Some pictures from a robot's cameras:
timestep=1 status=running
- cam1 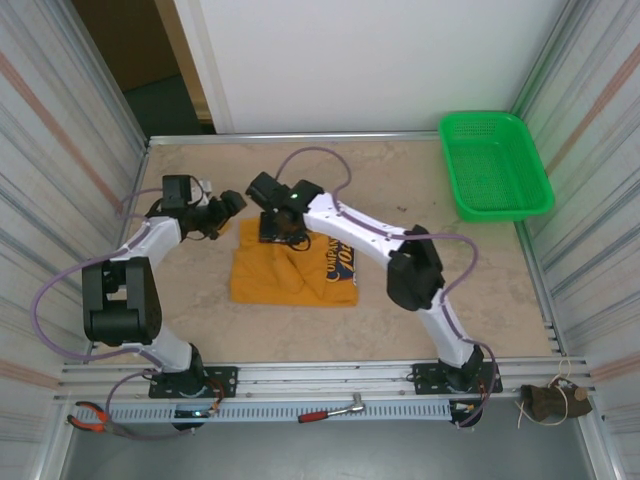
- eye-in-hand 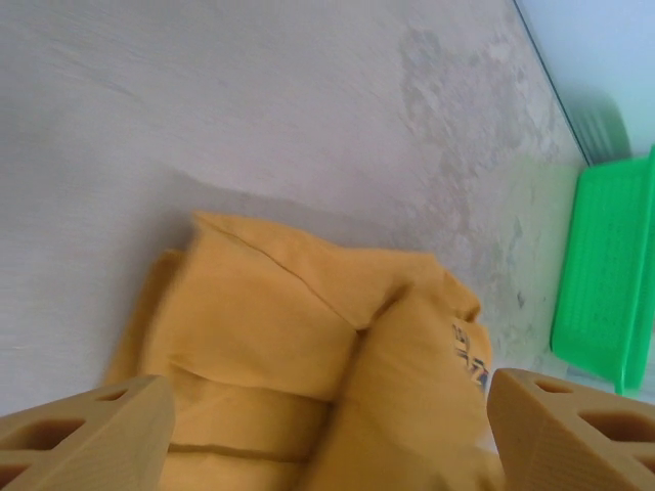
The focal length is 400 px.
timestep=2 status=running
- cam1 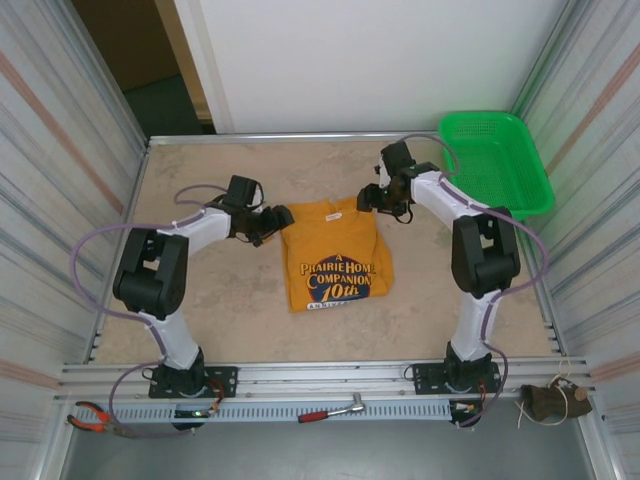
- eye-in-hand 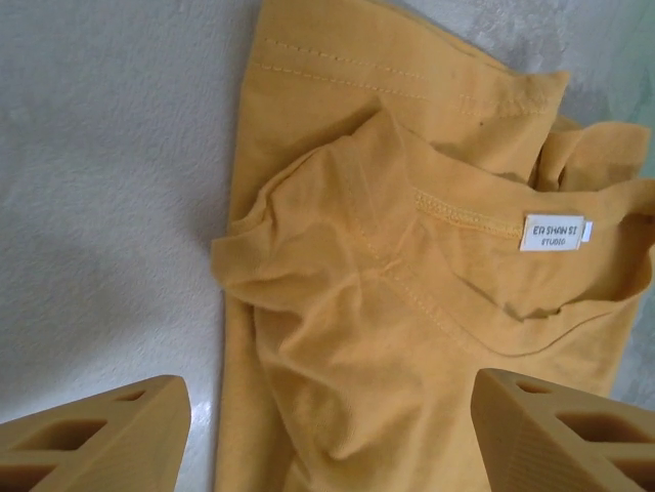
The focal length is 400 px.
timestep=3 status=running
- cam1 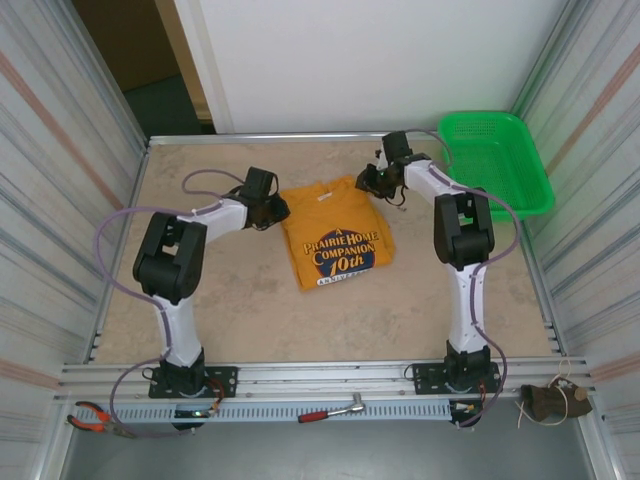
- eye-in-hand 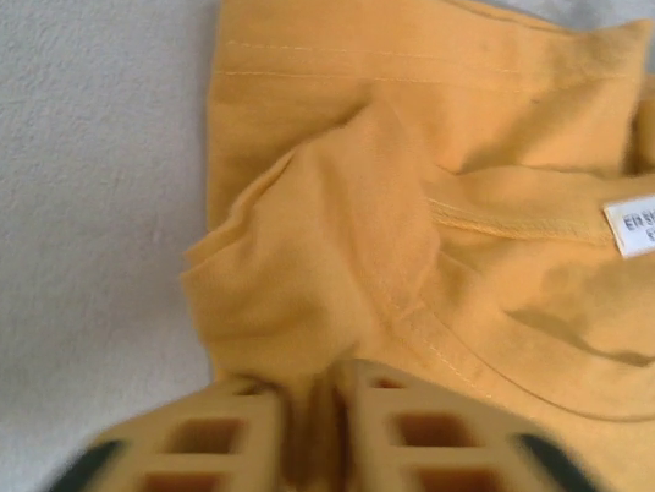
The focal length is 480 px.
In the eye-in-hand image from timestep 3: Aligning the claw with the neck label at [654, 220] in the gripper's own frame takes 0.112 meters to the right and 0.001 meters up.
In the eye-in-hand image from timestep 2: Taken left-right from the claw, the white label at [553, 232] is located 0.106 meters to the right.
